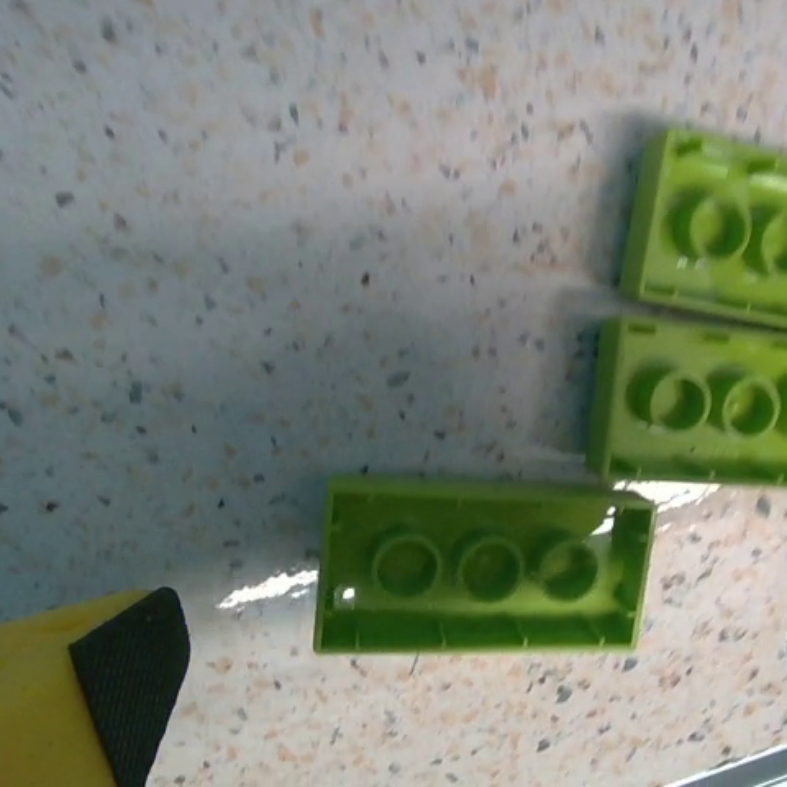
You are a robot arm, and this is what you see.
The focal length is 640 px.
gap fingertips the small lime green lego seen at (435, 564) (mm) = 26
